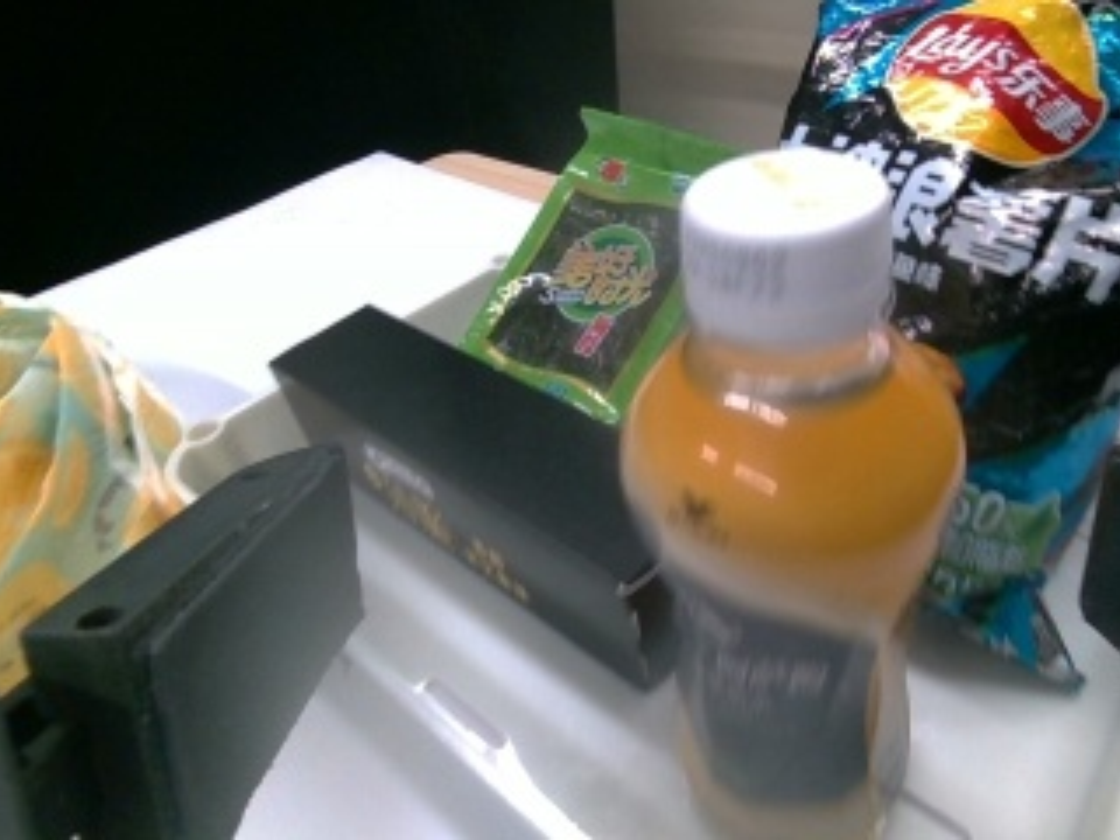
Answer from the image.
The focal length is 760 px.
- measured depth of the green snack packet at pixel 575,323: 34.0 centimeters.
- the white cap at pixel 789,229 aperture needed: 3.1 centimeters.
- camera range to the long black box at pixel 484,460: 24.2 centimeters.
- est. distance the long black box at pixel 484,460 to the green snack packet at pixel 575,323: 11.5 centimeters.
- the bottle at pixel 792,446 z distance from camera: 11.9 centimeters.
